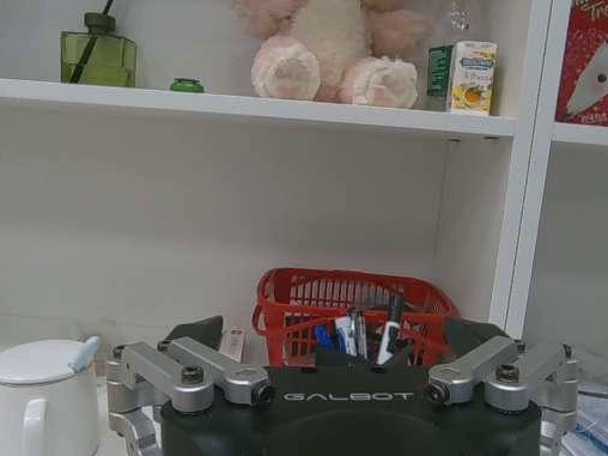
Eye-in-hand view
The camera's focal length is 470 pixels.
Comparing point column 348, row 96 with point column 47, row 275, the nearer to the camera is point column 348, row 96.
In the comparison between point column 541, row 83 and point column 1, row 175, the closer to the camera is point column 541, row 83.
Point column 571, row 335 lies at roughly 74.3 cm from the camera.
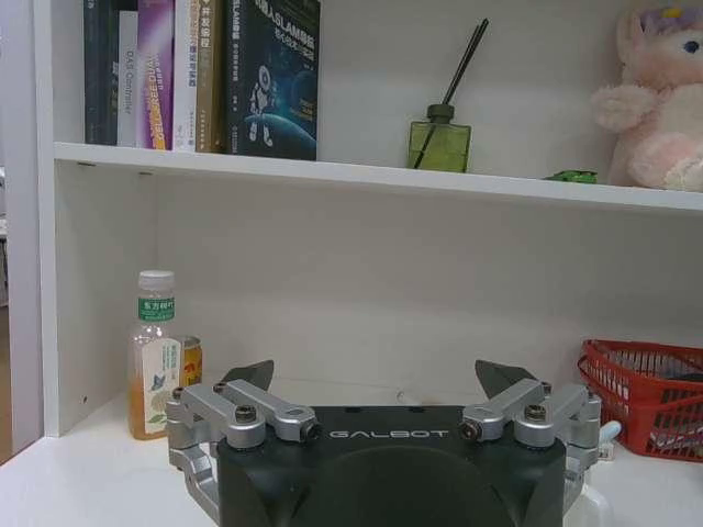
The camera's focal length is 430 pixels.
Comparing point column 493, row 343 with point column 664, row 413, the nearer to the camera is point column 664, row 413.
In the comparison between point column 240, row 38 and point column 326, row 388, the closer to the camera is point column 240, row 38.
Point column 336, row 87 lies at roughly 66.9 cm from the camera.
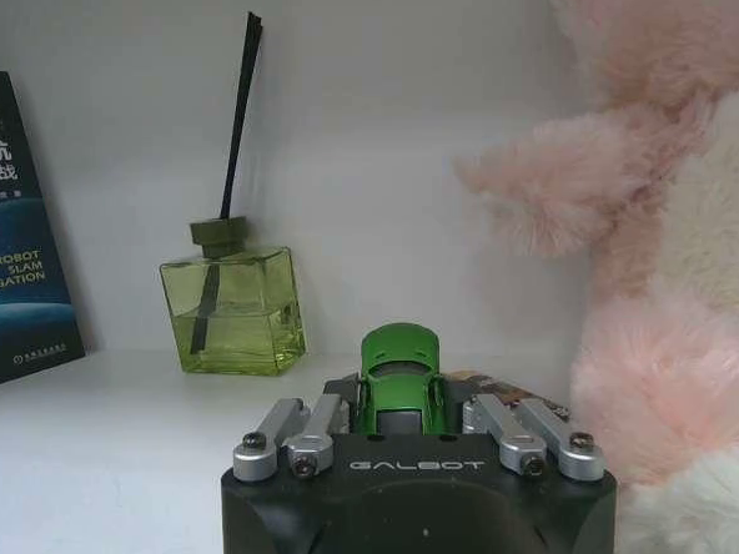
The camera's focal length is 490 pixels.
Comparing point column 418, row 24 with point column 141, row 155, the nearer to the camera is point column 418, row 24.
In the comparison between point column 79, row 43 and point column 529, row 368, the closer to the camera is point column 529, row 368.
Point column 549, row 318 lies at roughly 32.1 cm from the camera.
